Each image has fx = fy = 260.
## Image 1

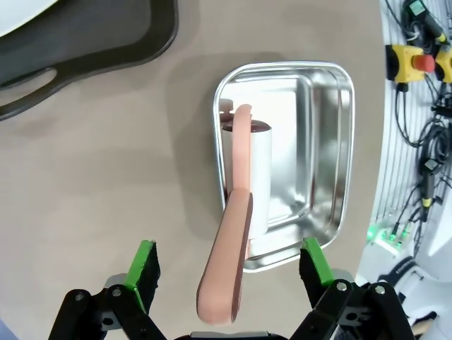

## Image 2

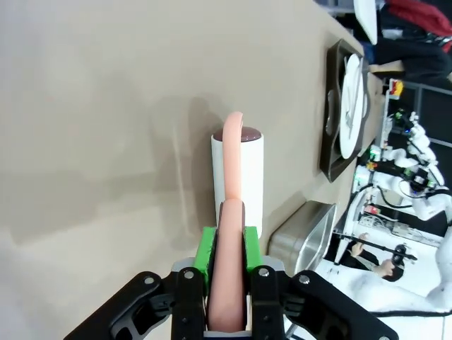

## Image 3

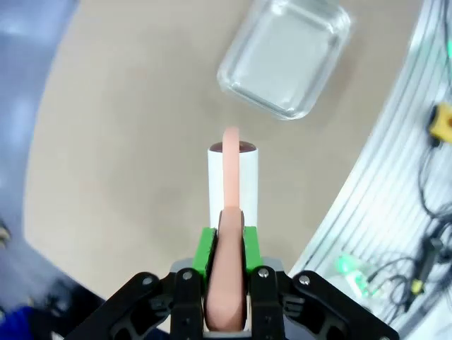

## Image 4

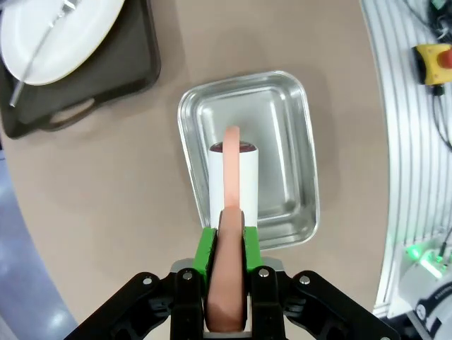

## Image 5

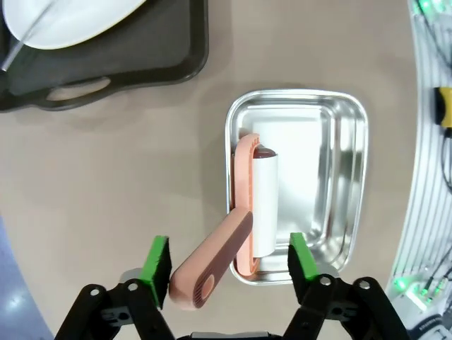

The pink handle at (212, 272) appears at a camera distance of 14.4 centimetres.
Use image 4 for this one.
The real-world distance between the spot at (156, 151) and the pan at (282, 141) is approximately 15.6 centimetres.
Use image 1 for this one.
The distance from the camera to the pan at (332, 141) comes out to 23.9 centimetres.
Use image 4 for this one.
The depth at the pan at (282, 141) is 30.0 centimetres.
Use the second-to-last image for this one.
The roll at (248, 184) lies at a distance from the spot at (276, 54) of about 16.7 centimetres.
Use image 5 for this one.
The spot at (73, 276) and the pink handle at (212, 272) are 28.4 centimetres apart.
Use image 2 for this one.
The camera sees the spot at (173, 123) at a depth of 18.8 centimetres.
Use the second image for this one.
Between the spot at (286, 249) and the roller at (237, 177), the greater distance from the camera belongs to the spot at (286, 249).
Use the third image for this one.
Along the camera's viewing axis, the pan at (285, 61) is 35.7 centimetres out.
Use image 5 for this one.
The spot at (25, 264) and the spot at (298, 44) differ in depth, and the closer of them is the spot at (298, 44).
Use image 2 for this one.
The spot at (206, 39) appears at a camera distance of 19.2 centimetres.
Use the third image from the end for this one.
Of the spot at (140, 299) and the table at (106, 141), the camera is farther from the table at (106, 141).
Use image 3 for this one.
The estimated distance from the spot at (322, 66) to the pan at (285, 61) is 5.6 centimetres.
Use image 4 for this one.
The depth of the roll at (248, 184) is 20.9 centimetres.
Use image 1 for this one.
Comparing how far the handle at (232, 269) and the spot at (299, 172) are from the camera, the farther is the spot at (299, 172).
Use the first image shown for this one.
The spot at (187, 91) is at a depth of 21.5 centimetres.
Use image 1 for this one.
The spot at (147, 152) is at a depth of 22.4 centimetres.
